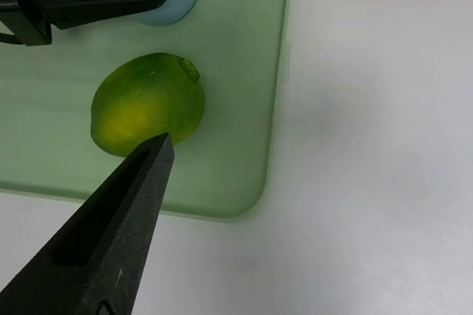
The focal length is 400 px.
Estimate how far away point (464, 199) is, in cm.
29.0
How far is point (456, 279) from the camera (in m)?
0.288
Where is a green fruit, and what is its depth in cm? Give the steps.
Pixel: (148, 100)
Edge pixels: (91, 115), (202, 89)
Apparent span = √((202 − 91)² + (115 − 89)²) = 114 px
Real span ≈ 7.6 cm
Distance from the camera = focal length × real span / apparent span = 400 × 7.6 / 114 = 26.7 cm
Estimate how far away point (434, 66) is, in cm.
29.7
